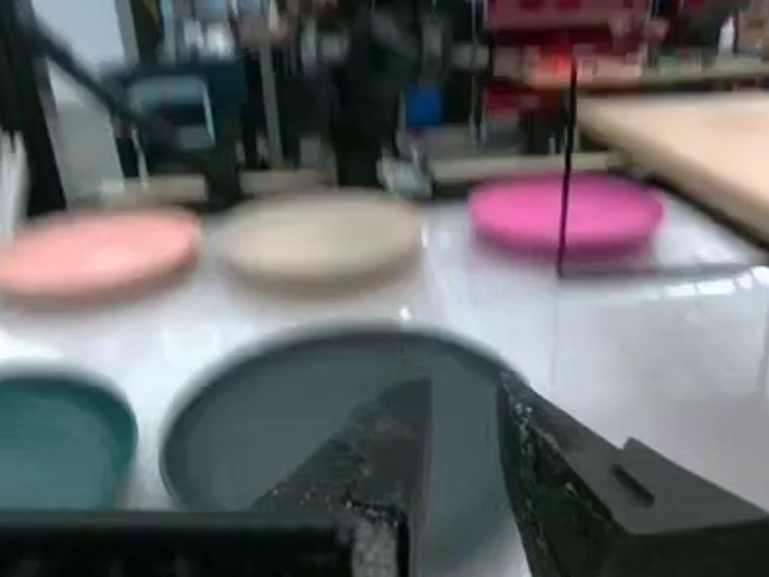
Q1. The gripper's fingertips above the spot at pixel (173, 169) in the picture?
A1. no

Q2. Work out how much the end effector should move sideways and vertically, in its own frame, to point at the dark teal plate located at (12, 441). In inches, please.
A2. left by 8.5 inches / down by 5.8 inches

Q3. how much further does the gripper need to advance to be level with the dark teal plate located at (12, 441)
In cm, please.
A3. approx. 18.6 centimetres

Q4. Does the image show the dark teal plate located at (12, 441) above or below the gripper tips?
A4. below

